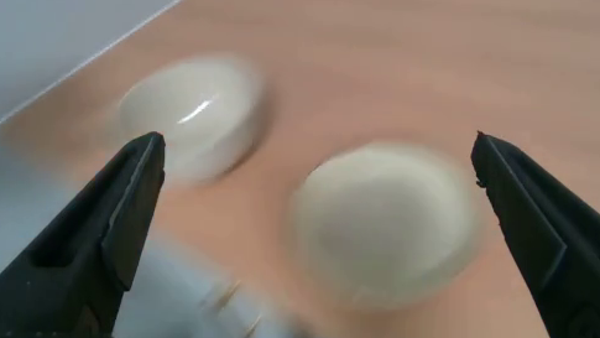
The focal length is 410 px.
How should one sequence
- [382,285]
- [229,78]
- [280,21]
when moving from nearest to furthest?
[382,285] < [229,78] < [280,21]

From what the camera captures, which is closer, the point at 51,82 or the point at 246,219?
the point at 246,219

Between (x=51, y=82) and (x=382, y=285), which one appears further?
(x=51, y=82)

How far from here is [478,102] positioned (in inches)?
17.31

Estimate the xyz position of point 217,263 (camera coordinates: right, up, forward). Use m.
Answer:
(-0.068, -0.077, 0.333)

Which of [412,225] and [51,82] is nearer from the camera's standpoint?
[412,225]

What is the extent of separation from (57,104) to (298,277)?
443 millimetres

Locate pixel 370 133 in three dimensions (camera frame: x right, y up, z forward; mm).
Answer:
(73, 38, 425)

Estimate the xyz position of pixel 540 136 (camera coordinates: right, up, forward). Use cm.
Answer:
(23.0, 3.1, 39.1)

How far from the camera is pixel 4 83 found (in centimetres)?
50.3

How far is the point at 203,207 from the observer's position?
0.379m

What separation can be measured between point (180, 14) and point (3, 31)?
0.260 meters

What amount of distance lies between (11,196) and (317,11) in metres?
0.532

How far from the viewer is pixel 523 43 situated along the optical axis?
0.510 m

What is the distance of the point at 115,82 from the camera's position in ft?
1.884

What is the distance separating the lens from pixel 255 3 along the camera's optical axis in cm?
71.4

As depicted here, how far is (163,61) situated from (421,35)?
0.375m

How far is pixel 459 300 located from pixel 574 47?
0.382 meters

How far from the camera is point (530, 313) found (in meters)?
0.276

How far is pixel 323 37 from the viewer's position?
0.589 m

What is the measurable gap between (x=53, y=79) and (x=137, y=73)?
0.110m

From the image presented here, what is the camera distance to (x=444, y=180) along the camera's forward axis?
1.173 ft

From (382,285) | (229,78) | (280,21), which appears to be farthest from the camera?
(280,21)
